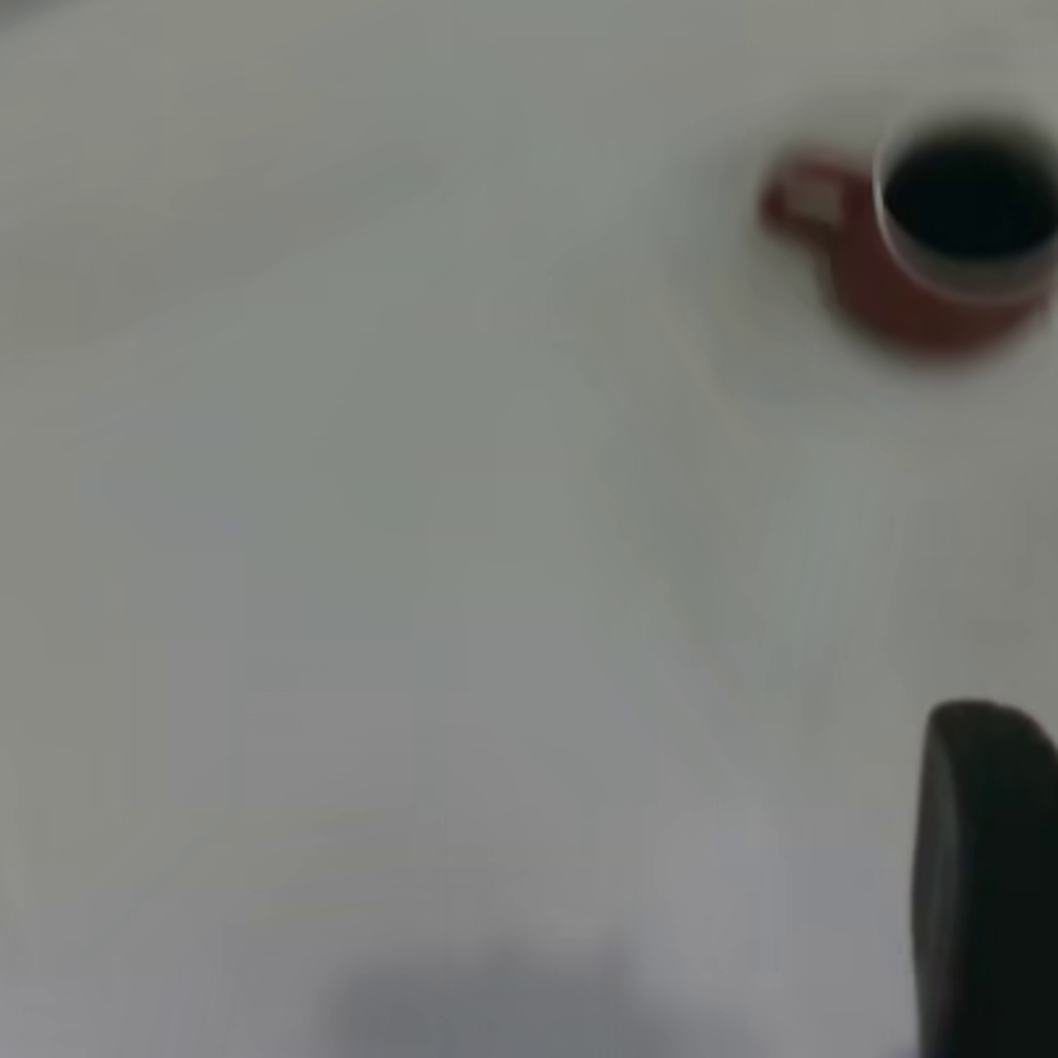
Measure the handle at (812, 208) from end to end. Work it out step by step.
Real size ≈ 3.7 cm
Edge pixels: (798, 240), (836, 157)
Size in pixels = √((836 - 798)² + (240 - 157)²) = 91 px
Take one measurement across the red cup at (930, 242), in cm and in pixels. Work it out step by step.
Real size ≈ 9.2 cm
Edge pixels: (901, 130), (960, 352)
Size in pixels = √((960 - 901)² + (352 - 130)²) = 230 px
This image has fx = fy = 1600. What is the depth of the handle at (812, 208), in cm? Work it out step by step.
Depth = focal length · real size / size in pixels = 1600 · 3.7 / 91 = 65.1 cm
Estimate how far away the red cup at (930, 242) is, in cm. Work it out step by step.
Depth = focal length · real size / size in pixels = 1600 · 9.2 / 230 = 64.0 cm
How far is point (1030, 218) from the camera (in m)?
0.627
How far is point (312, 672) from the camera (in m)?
0.631
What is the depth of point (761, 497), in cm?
65.1
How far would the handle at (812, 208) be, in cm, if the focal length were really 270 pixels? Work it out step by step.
Depth = focal length · real size / size in pixels = 270 · 3.7 / 91 = 11.0 cm
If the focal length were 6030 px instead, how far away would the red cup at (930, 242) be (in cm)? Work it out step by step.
Depth = focal length · real size / size in pixels = 6030 · 9.2 / 230 = 241.2 cm
